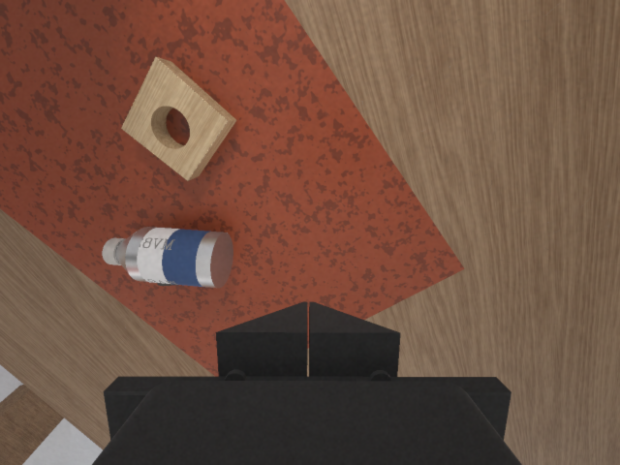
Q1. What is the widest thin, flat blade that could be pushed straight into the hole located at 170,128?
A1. 36 millimetres

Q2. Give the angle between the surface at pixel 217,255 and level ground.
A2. 90 deg

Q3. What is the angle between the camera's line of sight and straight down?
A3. 26 deg

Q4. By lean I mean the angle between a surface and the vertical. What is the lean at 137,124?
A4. 90 deg

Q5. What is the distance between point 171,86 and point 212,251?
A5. 149 millimetres

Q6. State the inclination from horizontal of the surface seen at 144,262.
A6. 17 deg

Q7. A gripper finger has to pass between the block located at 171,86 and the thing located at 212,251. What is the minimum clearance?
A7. 53 millimetres

